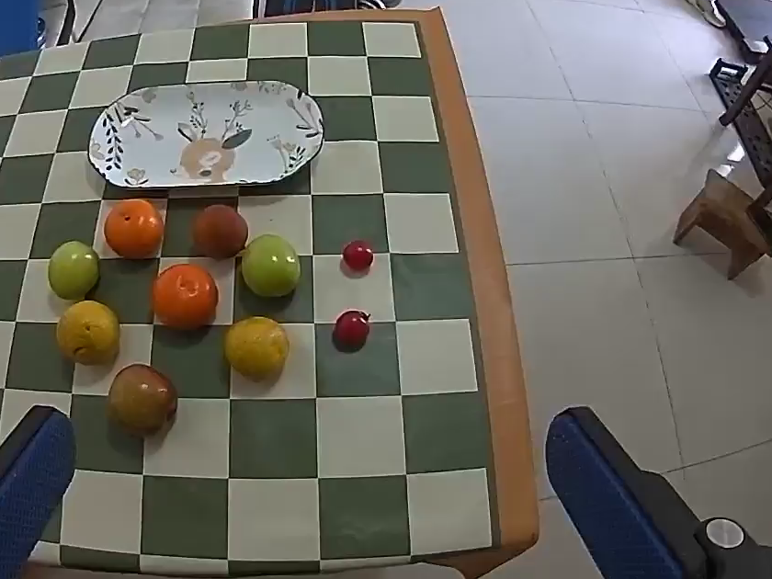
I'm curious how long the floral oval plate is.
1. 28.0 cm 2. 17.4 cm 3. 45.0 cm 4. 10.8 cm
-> 1
